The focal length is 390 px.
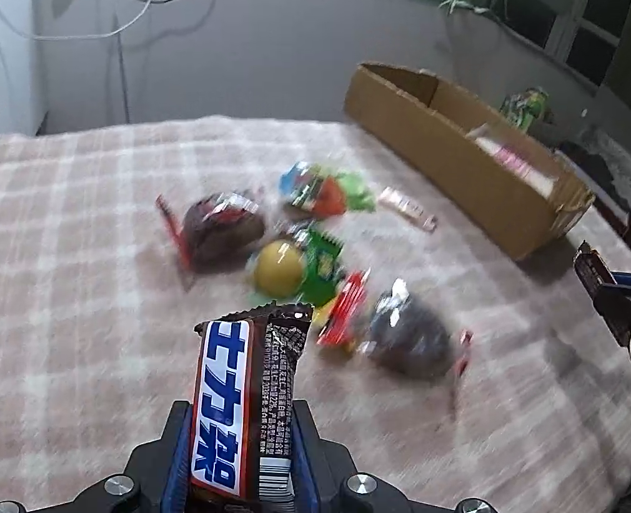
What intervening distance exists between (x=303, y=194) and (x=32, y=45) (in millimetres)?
552

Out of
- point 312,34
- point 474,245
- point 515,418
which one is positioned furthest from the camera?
point 312,34

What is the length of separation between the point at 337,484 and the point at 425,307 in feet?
0.380

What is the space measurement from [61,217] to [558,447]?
0.329m

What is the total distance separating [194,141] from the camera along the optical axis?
0.288 metres

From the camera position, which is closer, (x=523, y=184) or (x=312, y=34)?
(x=523, y=184)

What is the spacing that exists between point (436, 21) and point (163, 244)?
80.3 cm

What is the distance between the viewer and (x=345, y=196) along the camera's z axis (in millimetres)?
274

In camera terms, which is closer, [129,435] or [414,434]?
[129,435]

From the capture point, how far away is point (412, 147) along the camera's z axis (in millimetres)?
340

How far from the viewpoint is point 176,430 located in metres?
0.090

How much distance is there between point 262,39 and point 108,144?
0.487 m

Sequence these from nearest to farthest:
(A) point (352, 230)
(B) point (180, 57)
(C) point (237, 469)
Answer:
(C) point (237, 469) < (A) point (352, 230) < (B) point (180, 57)

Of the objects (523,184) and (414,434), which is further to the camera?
(523,184)

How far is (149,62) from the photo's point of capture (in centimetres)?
57.9

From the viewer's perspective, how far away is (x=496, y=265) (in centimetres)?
27.9

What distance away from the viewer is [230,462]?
88 mm

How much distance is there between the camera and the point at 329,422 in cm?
15.2

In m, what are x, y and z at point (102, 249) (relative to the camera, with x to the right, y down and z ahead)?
(-0.115, -0.007, 0.188)

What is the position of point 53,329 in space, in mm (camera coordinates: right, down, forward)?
(-119, 31, 144)

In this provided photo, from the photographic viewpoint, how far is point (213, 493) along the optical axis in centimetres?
8.5

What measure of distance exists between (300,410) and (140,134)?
0.872 ft

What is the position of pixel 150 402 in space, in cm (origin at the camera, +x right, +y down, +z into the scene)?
(-6.5, 5.8, 13.6)
